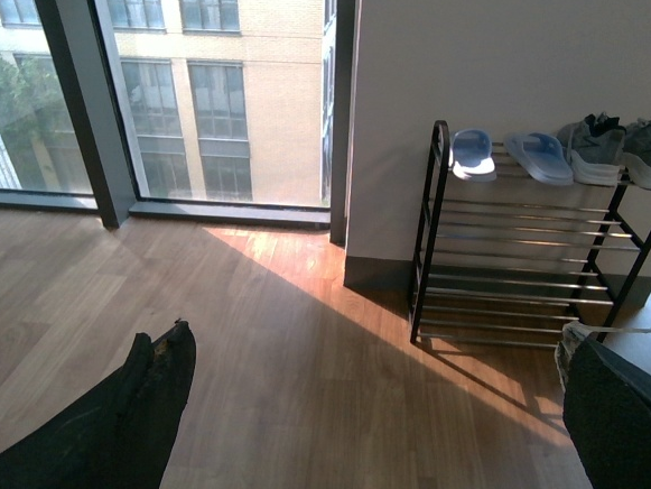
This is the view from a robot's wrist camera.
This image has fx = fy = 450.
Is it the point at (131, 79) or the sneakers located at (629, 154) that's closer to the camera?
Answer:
sneakers located at (629, 154)
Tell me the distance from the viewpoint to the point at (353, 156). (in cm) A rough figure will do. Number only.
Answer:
107
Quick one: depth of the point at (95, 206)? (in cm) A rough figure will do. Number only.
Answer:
169
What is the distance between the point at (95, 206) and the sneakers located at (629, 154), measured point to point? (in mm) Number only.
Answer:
1675
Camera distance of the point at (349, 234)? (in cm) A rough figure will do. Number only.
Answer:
118
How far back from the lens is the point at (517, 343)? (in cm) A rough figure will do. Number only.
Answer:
106
